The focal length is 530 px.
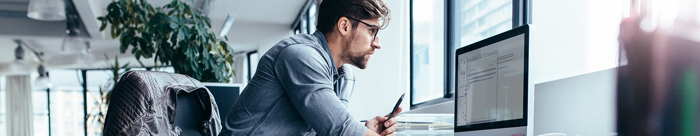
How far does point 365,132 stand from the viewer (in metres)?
1.27

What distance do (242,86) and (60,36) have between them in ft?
20.2

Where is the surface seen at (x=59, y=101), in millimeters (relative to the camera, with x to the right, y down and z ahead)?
(-6072, 700, 11109)

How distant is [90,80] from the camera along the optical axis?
35.2ft

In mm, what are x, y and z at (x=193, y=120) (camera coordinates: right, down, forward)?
(-468, 158, 1588)

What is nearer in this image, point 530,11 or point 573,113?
point 573,113

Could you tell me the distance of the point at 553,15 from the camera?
2150 mm

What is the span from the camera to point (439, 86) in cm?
364

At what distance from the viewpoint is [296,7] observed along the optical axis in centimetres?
704

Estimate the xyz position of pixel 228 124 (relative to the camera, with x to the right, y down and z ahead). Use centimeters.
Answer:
(-34, 16, 148)

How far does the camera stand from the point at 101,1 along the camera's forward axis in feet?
21.1

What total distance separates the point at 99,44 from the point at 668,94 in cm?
901

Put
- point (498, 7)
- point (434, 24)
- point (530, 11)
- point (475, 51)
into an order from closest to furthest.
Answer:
point (475, 51), point (530, 11), point (498, 7), point (434, 24)

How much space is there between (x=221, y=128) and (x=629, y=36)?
1148 millimetres

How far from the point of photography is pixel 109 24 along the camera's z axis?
23.9ft

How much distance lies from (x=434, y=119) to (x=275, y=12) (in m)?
5.48

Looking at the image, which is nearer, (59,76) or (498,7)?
(498,7)

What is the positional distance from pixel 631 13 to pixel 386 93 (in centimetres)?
293

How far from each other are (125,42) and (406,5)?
2.08 metres

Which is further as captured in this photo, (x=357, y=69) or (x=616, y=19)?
(x=357, y=69)

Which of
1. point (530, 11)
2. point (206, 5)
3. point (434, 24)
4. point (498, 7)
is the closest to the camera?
point (530, 11)

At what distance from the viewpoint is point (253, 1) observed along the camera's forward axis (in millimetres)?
6641

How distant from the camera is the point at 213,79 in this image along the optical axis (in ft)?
12.9
